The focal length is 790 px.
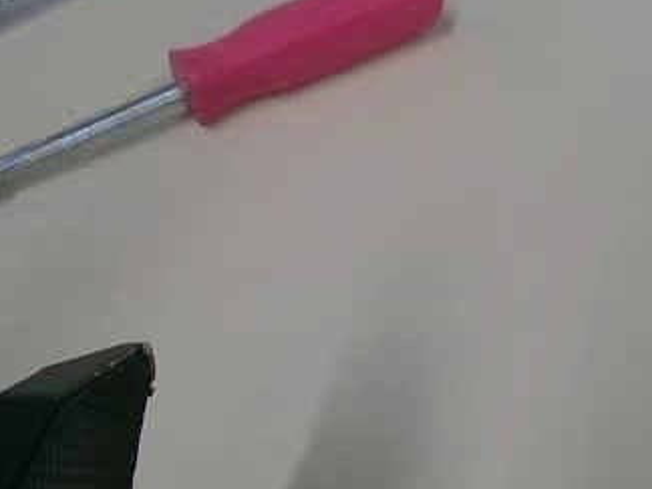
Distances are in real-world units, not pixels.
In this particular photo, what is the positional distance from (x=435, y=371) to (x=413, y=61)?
0.347 ft

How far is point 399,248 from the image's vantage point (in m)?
0.179

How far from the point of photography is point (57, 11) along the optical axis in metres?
0.255

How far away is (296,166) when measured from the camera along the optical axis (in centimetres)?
20.0

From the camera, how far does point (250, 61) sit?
0.216 metres

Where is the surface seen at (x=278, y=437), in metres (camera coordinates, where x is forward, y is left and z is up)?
(0.147, 0.009, -0.037)

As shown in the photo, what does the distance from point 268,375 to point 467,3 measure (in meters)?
0.146

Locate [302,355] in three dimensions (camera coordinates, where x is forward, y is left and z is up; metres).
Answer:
(0.160, 0.005, -0.023)

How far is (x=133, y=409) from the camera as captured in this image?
0.307 feet

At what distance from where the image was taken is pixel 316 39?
0.222m

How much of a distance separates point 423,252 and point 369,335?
2.7 cm

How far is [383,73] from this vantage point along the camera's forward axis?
224 millimetres

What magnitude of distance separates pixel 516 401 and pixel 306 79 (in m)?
0.114

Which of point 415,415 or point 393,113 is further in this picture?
point 393,113

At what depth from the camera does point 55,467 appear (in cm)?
7.0

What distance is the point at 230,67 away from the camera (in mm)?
214

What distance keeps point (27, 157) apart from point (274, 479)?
113mm

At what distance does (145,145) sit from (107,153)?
0.010 m

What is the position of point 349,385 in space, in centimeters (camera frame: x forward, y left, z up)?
(15.5, -0.4, -2.8)
